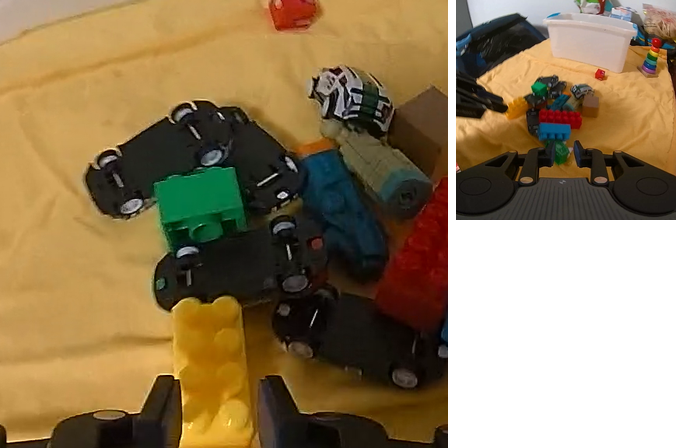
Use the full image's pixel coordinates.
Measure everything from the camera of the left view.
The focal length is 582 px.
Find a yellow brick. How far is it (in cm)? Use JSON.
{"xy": [215, 368], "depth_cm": 18.2}
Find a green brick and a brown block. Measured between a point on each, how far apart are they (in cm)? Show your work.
Green brick: at (201, 204), depth: about 21.5 cm
Brown block: at (435, 134), depth: about 23.7 cm
Offset across the image: about 10.6 cm
Depth offset = 23.7 - 21.5 = 2.2 cm
Straight-line distance = sqrt(offset across the image^2 + depth offset^2) = sqrt(10.6^2 + 2.2^2) = 10.8 cm
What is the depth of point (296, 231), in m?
0.220
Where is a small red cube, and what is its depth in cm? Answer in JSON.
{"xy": [295, 8], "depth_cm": 30.4}
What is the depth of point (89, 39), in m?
0.317
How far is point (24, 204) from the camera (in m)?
0.253
